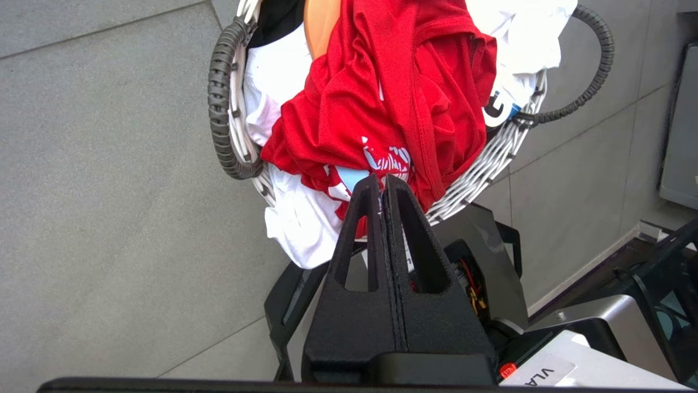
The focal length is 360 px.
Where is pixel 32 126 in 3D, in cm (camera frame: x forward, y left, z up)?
(49.6, 43.6, 10.1)

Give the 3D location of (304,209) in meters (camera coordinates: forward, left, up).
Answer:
(0.369, 0.045, -0.010)

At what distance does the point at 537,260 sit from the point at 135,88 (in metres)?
1.129

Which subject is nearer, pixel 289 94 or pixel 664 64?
pixel 289 94

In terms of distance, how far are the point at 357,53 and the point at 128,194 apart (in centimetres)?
48.4

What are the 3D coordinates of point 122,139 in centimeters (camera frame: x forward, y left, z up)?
(55.4, 35.0, 9.4)

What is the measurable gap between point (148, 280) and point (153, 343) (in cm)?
14.0

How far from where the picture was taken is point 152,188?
59.8cm

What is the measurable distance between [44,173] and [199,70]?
0.270 m

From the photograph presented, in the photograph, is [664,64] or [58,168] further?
[664,64]

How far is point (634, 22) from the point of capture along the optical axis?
893 millimetres

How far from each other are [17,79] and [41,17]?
0.088 metres

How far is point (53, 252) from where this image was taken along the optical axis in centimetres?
55.7

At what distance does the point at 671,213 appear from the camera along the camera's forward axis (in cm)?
143.4

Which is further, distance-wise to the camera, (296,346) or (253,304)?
(253,304)

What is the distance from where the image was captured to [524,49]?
1.328 ft

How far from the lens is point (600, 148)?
103.8 centimetres

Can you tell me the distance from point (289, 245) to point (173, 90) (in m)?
0.363

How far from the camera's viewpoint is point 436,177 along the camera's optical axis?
0.997 feet

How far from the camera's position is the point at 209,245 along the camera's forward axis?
2.229 feet

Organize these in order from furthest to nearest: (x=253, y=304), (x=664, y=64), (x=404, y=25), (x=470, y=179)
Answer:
(x=664, y=64)
(x=253, y=304)
(x=470, y=179)
(x=404, y=25)

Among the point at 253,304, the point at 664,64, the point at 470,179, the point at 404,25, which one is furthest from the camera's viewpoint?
the point at 664,64

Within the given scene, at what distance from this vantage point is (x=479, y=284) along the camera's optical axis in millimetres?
708
